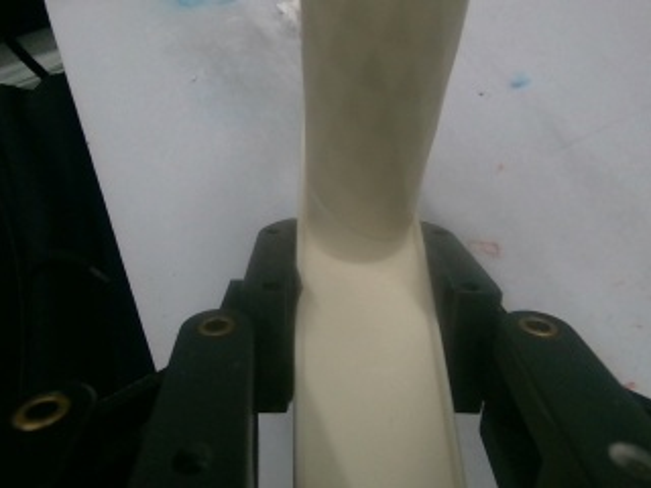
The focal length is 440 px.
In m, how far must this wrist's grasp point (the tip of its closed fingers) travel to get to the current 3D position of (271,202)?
0.112

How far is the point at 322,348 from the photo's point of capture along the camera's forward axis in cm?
8.1

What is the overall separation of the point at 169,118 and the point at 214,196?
0.198ft

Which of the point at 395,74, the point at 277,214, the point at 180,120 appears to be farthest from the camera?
the point at 180,120

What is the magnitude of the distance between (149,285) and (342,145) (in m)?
0.150

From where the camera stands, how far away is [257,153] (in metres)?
0.229

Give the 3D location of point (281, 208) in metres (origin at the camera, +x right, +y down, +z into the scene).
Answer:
(-0.021, -0.017, 0.214)

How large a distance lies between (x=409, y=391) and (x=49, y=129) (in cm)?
35.0

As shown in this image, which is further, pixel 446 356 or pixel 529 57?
pixel 529 57

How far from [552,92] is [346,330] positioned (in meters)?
0.219

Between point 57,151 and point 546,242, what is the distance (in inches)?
12.63

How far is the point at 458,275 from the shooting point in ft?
0.280

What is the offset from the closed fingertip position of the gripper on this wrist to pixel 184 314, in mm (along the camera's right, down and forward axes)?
(-69, 24, 80)

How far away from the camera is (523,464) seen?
0.065m

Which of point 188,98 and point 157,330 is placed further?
point 188,98

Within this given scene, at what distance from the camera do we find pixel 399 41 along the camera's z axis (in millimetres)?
64

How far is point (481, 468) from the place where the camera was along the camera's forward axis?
0.164 m

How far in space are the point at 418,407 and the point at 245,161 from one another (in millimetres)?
177

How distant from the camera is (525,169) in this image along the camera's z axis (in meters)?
0.218

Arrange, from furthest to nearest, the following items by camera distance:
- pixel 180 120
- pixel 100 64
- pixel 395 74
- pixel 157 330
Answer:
1. pixel 100 64
2. pixel 180 120
3. pixel 157 330
4. pixel 395 74

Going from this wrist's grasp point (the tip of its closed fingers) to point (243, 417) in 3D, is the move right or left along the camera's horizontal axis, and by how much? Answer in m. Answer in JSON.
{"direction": "left", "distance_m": 0.017}

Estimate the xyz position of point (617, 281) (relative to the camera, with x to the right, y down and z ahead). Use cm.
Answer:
(12.5, 1.6, 19.1)

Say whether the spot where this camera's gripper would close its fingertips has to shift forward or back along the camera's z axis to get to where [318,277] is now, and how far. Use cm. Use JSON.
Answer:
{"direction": "back", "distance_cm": 2.1}

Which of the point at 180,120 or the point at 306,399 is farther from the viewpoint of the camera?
the point at 180,120

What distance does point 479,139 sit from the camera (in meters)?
0.227

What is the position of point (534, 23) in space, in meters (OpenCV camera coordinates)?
(0.124, -0.131, 0.264)

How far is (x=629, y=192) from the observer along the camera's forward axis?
0.689 feet
